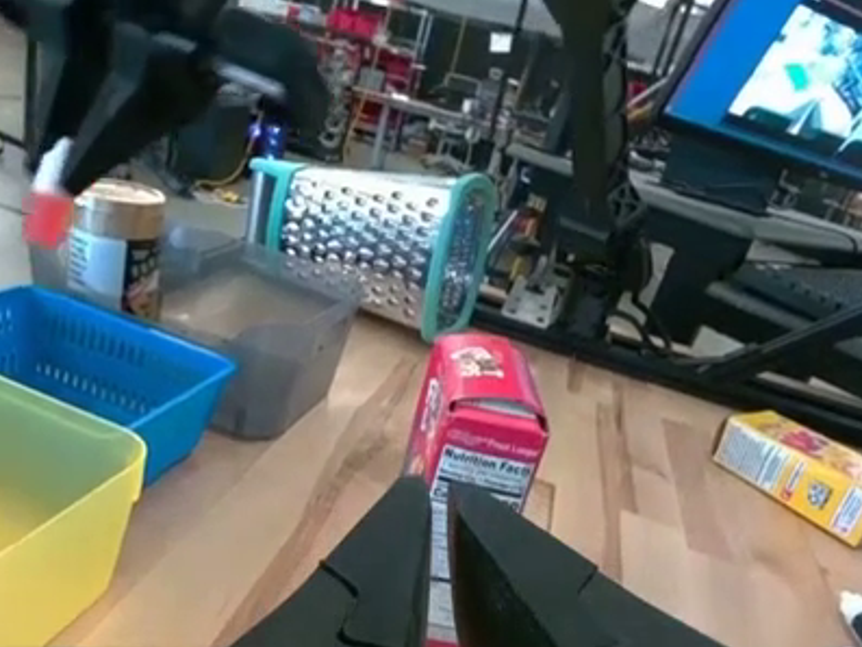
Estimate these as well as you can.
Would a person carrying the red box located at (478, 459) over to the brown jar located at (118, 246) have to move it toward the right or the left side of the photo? left
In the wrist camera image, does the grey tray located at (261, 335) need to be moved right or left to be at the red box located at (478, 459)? right
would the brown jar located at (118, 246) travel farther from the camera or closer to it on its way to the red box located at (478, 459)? closer
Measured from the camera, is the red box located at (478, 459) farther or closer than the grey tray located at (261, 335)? closer
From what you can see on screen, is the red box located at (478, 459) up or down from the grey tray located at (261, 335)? down
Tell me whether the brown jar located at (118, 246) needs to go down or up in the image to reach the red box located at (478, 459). down
